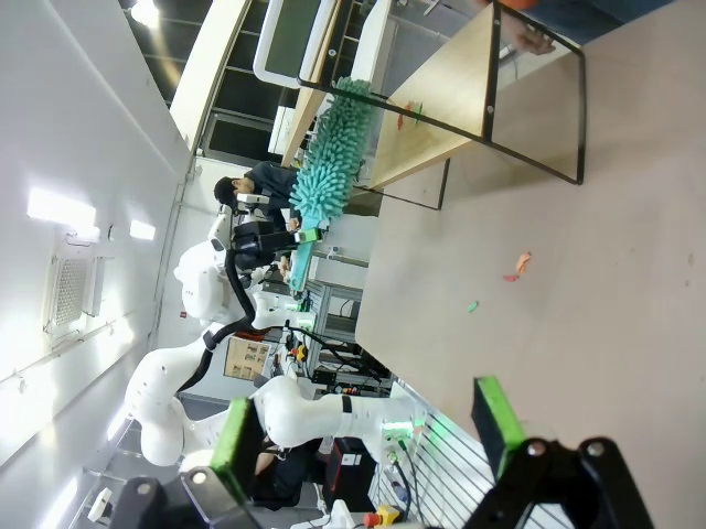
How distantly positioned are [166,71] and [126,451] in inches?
176.94

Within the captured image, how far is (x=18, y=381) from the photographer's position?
5.671 ft

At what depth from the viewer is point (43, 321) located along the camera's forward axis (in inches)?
83.63

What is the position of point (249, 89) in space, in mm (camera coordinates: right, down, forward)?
(-1373, -2419, 4764)

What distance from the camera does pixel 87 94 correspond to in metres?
2.076

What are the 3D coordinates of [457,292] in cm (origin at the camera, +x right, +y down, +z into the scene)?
(18.4, 3.5, 69.1)

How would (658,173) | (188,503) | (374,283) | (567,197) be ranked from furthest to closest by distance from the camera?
(374,283)
(567,197)
(658,173)
(188,503)

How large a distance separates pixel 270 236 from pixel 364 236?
10.457ft

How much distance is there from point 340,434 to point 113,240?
3249 mm

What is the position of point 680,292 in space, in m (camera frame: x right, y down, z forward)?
(0.303, 0.018, 0.281)

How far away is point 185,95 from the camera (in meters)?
4.254

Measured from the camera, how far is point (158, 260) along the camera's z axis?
492.0 cm

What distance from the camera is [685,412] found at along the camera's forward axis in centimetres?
24.6

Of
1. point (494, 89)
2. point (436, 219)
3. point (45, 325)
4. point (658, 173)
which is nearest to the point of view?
point (658, 173)

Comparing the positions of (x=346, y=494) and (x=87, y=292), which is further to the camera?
(x=87, y=292)

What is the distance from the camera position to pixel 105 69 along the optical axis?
216.6cm

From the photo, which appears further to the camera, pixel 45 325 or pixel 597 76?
pixel 45 325

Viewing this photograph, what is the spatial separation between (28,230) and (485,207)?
2.458 m

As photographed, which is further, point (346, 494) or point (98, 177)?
point (98, 177)

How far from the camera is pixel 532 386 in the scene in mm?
458

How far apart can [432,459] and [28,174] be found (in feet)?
7.914

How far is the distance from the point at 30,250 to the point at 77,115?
3.080 ft

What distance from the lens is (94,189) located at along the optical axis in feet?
8.599
